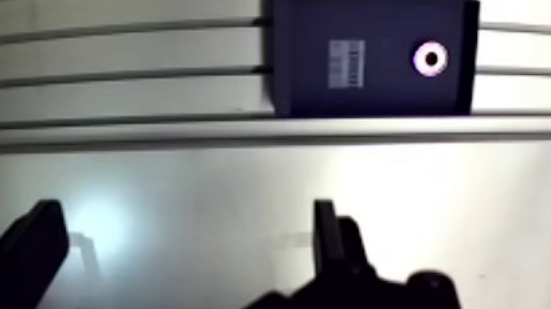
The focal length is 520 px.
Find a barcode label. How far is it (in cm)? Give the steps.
Pixel: (344, 50)
Edges: (346, 40), (346, 87)
Size in pixels = 87 - 40 = 47 px
Real size: about 4.9 cm
Distance = focal length * real size / size in pixels = 520 * 4.9 / 47 = 54.2 cm
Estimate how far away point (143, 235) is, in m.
0.58
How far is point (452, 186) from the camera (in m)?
0.58
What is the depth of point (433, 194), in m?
0.58
